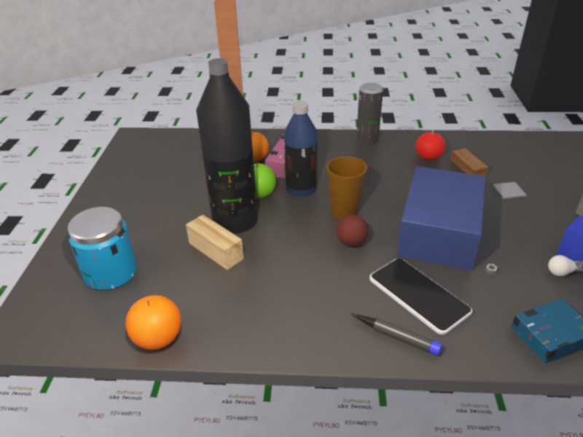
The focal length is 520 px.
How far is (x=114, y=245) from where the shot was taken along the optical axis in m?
0.816

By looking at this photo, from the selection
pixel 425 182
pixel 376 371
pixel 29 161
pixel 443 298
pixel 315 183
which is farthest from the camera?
pixel 29 161

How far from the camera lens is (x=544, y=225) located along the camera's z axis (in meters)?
0.969

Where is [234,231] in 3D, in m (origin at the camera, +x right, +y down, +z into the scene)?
(-0.106, 0.024, 0.965)

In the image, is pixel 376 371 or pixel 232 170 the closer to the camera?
pixel 376 371

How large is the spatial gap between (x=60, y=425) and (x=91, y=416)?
3.11 inches

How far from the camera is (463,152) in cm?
113.4

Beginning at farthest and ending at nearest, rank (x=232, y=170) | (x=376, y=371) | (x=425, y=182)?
(x=425, y=182), (x=232, y=170), (x=376, y=371)

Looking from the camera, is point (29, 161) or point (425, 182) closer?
point (425, 182)

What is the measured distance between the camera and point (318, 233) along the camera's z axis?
964 millimetres

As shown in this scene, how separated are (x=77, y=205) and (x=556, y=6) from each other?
7.612 ft

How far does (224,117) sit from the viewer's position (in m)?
0.826

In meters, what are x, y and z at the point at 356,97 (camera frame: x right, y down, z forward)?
(0.361, -0.667, 2.889)

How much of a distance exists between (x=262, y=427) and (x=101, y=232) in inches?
30.98

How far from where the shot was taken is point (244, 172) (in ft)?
2.954

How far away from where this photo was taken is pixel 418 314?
794 mm

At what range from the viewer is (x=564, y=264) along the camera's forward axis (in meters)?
0.842

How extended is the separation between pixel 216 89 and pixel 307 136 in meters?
0.224

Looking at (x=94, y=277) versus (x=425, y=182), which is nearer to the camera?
(x=94, y=277)

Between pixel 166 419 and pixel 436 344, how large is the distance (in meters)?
0.903

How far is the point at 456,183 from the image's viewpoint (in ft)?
3.088

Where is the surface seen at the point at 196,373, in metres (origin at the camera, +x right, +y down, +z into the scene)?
(-0.134, 0.219, 0.736)

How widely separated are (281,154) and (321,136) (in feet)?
0.570
